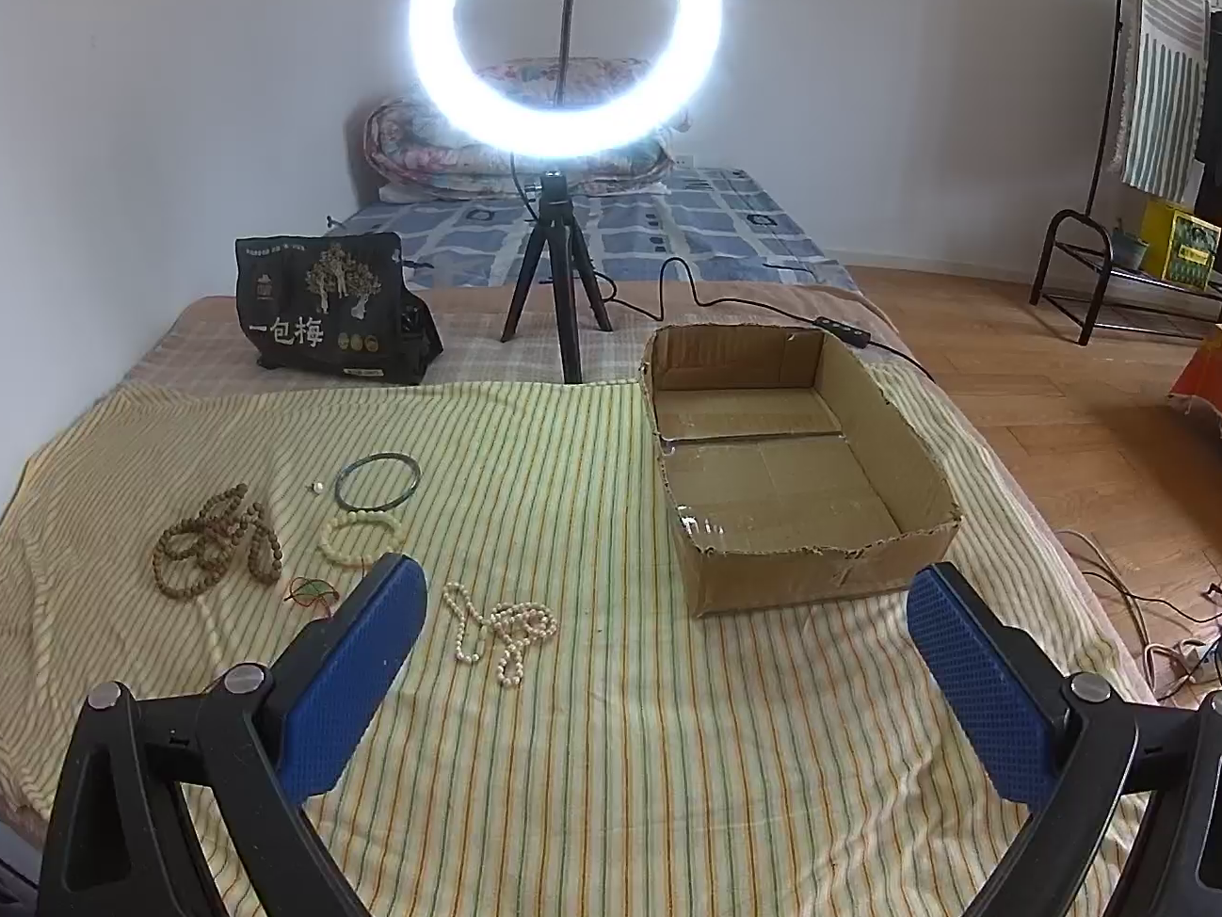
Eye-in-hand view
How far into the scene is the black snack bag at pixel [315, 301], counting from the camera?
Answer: 0.505 metres
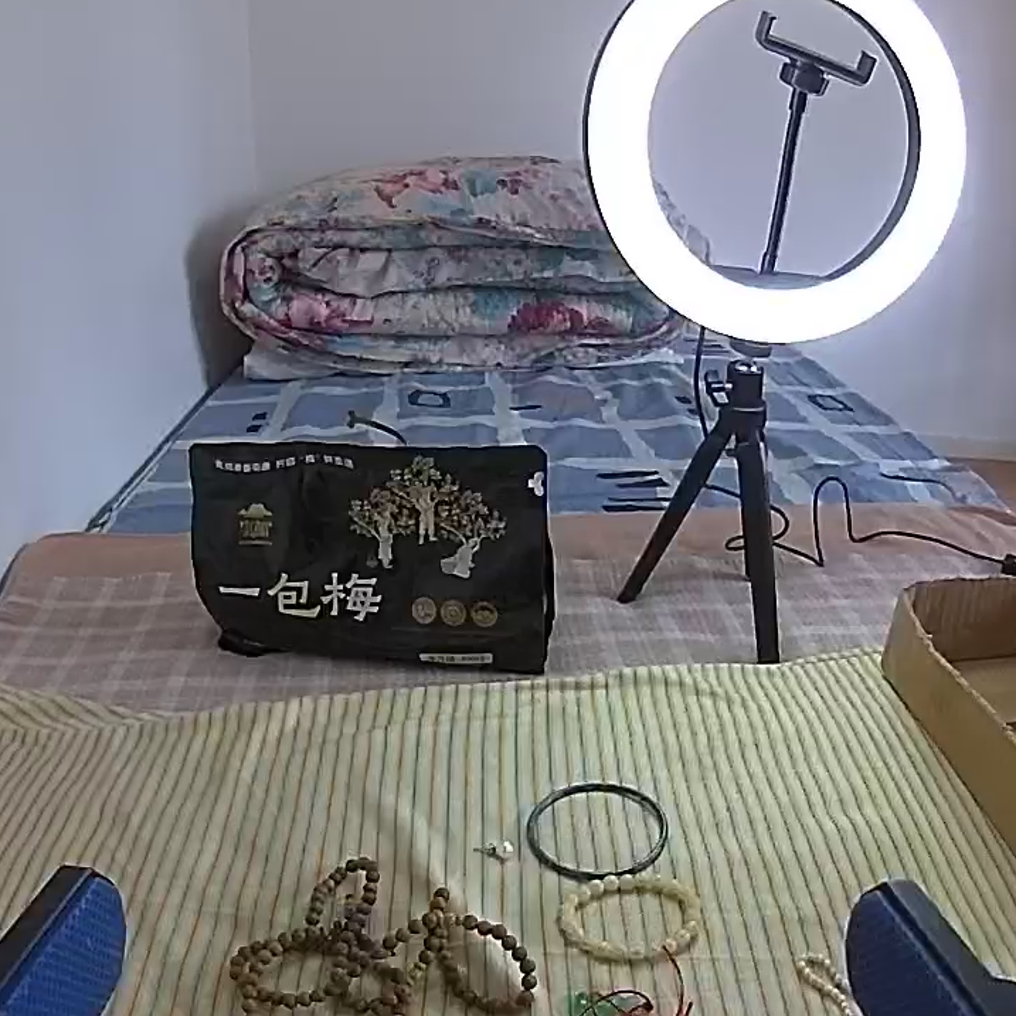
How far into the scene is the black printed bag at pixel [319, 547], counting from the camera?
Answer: 0.554 metres
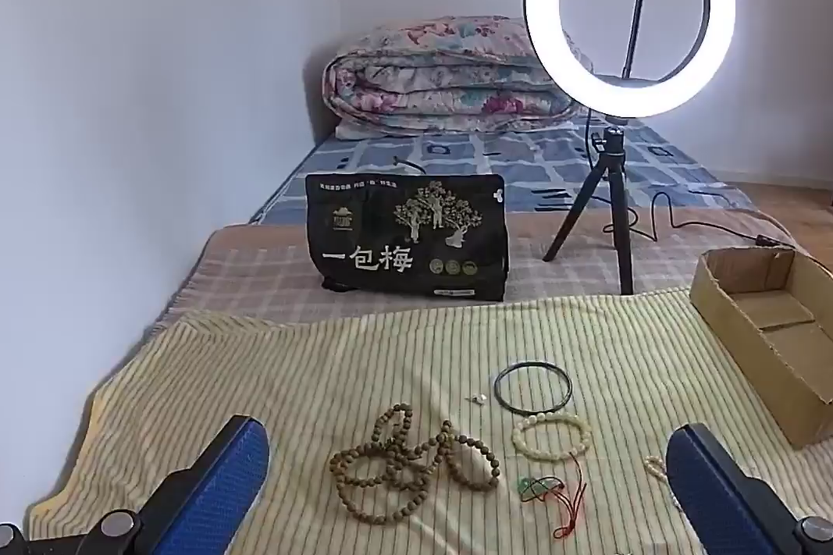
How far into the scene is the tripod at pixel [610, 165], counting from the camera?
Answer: 0.539 metres
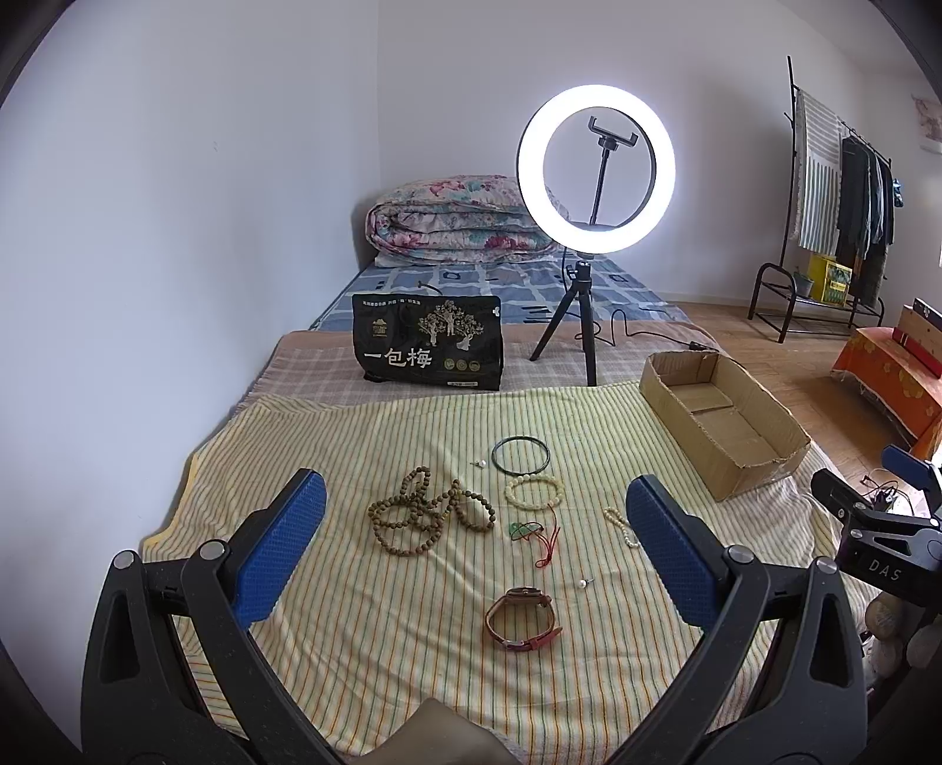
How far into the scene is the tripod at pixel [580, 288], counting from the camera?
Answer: 0.547 metres
